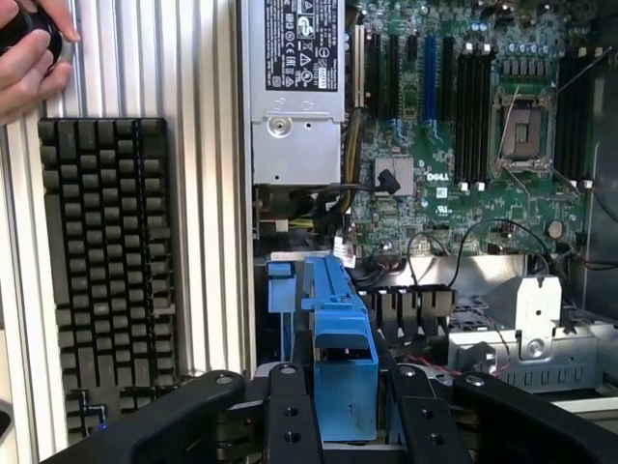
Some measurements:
I need the actual distance from the black keyboard seen at [106, 262] to pixel [153, 411], not the on-screen one. [centimetres]
About 35.9 cm apart.
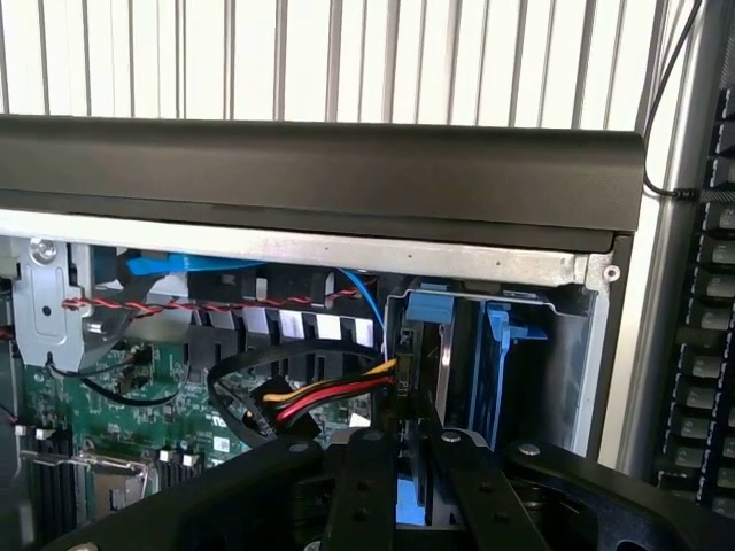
I need the actual distance from the slatted worktop seen at [343, 57] to pixel [534, 47], not the on-screen one. [centimetres]
About 12.8 cm apart.
